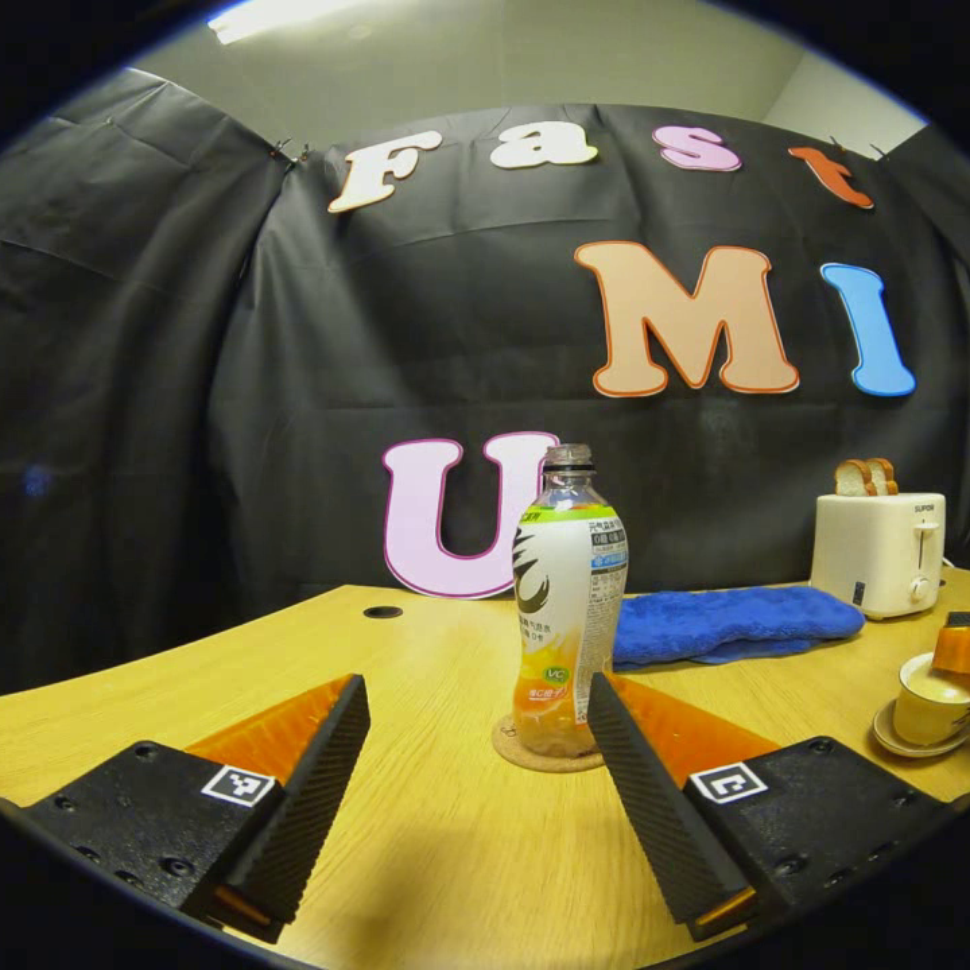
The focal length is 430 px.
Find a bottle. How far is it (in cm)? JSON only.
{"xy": [571, 543], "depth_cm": 20.4}
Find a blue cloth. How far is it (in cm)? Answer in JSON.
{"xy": [728, 624], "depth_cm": 36.2}
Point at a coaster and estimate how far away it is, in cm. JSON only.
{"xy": [518, 756], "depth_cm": 22.3}
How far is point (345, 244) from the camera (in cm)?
80.7
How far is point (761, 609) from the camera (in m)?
0.39
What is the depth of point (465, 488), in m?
0.78
